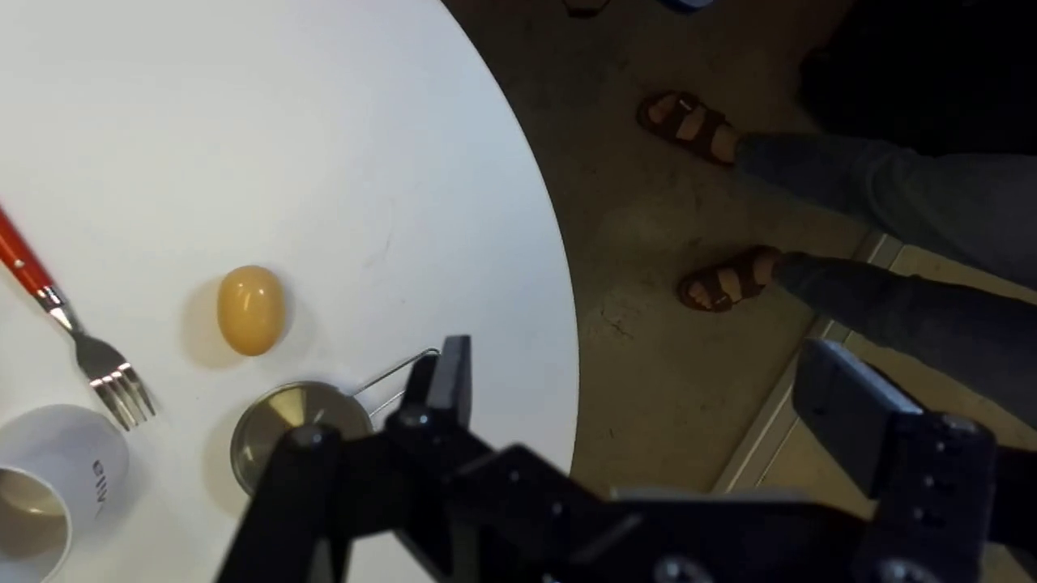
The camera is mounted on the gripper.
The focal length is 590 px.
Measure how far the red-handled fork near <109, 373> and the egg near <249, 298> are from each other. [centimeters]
12.0 cm

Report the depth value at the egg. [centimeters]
38.5 cm

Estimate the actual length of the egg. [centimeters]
6.0 cm

